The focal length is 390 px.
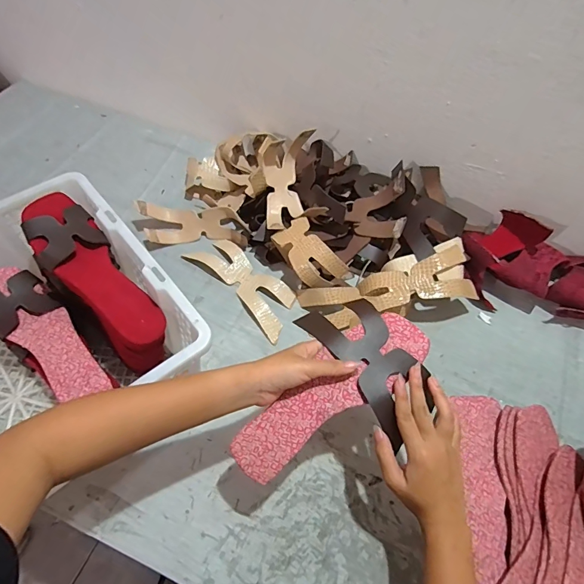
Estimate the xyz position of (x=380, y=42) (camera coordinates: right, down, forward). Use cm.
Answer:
(12.3, -34.6, 54.4)

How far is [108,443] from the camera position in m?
0.339

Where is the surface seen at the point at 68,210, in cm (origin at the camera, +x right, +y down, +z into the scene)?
(-29.5, -10.8, 51.9)

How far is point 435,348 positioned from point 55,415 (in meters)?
0.508

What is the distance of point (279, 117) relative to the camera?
2.415 feet

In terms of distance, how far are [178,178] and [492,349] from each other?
64.4 cm

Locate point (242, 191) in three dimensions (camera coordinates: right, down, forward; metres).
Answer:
(-0.092, -0.188, 0.736)

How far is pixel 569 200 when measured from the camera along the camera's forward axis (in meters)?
0.612

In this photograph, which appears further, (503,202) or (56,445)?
(503,202)

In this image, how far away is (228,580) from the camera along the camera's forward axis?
0.448 metres

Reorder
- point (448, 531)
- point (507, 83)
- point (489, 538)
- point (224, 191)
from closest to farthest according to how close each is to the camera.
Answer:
point (448, 531), point (489, 538), point (507, 83), point (224, 191)

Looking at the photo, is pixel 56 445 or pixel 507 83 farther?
pixel 507 83

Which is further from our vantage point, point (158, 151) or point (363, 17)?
point (158, 151)

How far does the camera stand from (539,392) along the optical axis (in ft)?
1.915

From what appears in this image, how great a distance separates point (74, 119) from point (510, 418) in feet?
3.217

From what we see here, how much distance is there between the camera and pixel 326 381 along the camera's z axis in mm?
433

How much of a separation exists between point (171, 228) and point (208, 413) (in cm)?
40.7

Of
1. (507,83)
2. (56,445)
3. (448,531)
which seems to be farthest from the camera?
(507,83)

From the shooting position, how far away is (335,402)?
0.427 metres

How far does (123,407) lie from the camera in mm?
352

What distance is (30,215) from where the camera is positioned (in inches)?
20.10

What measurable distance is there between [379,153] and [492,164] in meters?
0.183

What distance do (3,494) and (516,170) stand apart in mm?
723
